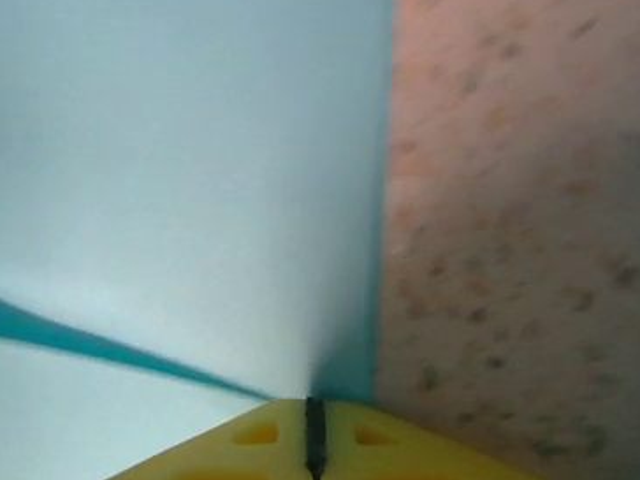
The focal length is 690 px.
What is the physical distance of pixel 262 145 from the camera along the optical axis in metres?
0.085

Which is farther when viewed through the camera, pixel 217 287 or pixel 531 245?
pixel 217 287

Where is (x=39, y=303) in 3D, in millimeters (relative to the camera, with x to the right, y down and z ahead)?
(-50, 11, 122)

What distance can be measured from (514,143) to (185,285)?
0.174ft

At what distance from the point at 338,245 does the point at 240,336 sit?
0.023 m

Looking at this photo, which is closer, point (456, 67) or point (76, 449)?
point (456, 67)

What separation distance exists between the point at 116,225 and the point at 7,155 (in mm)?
25

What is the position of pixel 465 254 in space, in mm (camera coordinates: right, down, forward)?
(16, 1, 77)

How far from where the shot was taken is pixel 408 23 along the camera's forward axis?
7.0 cm

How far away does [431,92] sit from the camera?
72 millimetres

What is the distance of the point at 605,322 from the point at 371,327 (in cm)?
2.8

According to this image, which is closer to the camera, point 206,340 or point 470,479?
point 470,479

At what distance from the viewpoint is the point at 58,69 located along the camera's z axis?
0.324 feet

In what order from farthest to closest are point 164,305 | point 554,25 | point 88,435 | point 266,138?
1. point 88,435
2. point 164,305
3. point 266,138
4. point 554,25

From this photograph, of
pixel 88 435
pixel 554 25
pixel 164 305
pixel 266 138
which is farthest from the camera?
pixel 88 435

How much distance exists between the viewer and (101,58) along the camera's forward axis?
0.094m

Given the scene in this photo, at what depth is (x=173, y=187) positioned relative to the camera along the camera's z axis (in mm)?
95

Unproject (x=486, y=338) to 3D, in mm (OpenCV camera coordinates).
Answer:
(19, 11, 79)

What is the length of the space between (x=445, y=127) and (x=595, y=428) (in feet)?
0.120

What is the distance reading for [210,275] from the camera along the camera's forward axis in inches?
3.85

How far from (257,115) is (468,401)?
1.68 inches

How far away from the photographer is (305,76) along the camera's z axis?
79mm

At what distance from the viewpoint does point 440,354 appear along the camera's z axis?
0.273ft
